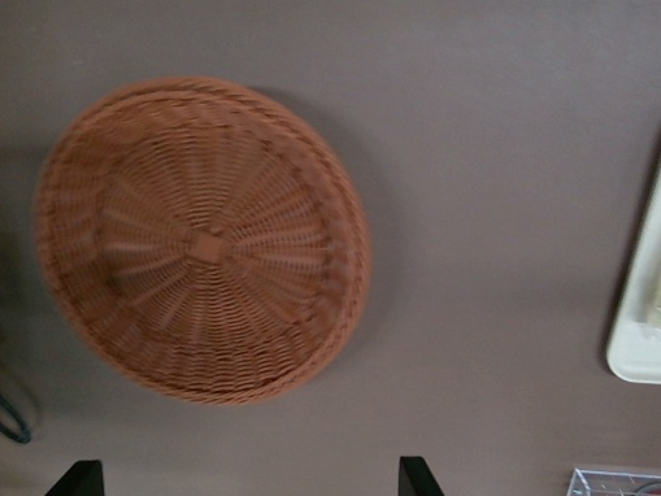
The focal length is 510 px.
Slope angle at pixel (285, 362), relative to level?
58 deg
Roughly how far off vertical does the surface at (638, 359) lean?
88 deg
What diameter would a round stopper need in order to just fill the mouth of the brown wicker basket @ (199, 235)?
273 mm
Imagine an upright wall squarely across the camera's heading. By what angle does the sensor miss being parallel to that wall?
72 deg
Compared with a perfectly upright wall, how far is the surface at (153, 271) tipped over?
88 deg
